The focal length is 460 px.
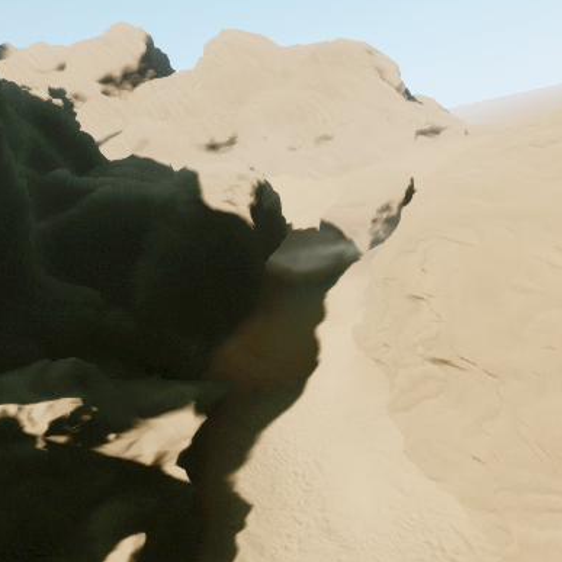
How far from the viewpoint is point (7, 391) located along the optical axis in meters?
21.1

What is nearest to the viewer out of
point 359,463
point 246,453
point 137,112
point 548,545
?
point 548,545

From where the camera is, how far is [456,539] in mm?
15618

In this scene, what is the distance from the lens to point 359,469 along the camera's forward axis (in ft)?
65.1

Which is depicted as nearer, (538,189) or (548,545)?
(548,545)

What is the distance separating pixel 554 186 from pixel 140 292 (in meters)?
25.7

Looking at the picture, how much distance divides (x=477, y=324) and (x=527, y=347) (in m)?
1.84

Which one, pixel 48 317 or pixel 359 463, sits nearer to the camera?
pixel 359 463

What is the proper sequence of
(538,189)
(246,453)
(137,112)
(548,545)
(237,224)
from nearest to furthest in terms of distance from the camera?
(548,545) < (538,189) < (246,453) < (237,224) < (137,112)

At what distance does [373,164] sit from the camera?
6293 cm

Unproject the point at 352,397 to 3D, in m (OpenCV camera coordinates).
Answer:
(3.89, 6.23, 24.50)

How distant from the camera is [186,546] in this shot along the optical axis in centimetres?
1819

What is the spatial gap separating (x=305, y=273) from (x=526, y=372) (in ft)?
95.8

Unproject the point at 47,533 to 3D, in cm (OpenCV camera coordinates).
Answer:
(-734, 809, 1589)

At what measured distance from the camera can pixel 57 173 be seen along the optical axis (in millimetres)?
38636

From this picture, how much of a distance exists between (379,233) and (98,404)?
29685 mm

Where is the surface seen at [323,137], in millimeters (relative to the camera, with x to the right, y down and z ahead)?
(6503, -21131, 68438)

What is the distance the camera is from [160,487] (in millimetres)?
19721

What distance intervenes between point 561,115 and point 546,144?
7.05ft

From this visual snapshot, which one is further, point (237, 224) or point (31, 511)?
point (237, 224)

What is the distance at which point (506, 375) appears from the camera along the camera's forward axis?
14.8 meters

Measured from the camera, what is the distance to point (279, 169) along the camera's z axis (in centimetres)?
7001

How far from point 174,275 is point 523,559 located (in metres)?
25.6
